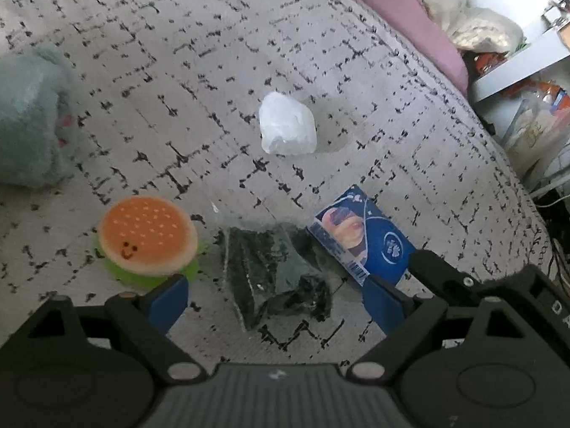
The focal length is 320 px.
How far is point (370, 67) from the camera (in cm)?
31.7
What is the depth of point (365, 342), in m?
0.196
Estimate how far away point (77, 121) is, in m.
0.197
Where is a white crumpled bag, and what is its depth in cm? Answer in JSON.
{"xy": [287, 125], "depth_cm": 21.9}
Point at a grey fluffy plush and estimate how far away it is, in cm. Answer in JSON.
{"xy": [20, 118], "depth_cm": 12.1}
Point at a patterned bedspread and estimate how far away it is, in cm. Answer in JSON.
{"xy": [204, 49], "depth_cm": 25.6}
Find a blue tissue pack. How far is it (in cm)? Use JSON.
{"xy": [362, 235], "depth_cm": 19.9}
